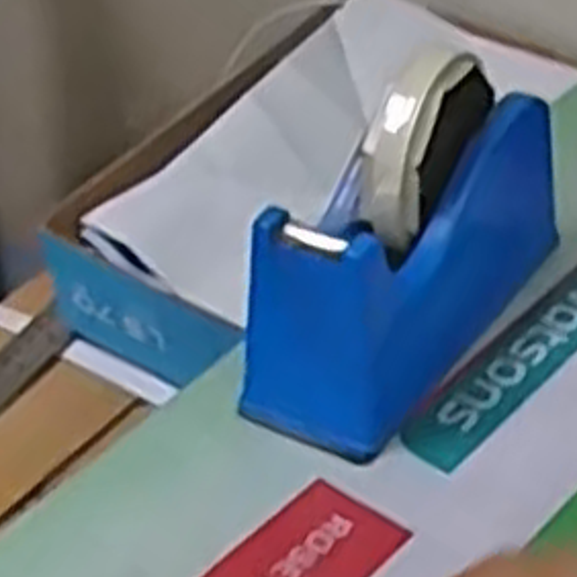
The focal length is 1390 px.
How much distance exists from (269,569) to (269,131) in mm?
368

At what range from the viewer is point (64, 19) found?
1.20 metres

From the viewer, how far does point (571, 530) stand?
471 millimetres

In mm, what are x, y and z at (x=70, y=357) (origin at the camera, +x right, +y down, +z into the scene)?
(-120, 38, 785)

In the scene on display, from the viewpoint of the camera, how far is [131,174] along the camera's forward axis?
0.77m

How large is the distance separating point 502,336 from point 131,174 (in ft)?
0.94

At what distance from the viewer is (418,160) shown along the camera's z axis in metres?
0.50

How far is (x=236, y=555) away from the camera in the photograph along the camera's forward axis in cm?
47.1

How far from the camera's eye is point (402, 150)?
508mm

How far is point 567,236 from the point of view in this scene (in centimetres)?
59.7

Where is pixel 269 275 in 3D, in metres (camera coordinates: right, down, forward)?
(-0.007, -0.005, 0.483)

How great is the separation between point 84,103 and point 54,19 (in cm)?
8.6

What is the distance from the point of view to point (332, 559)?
46.7 centimetres

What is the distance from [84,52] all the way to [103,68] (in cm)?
2.1

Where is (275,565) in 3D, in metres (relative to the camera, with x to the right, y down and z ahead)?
(-0.004, 0.091, 0.462)

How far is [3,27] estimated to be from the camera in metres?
1.26
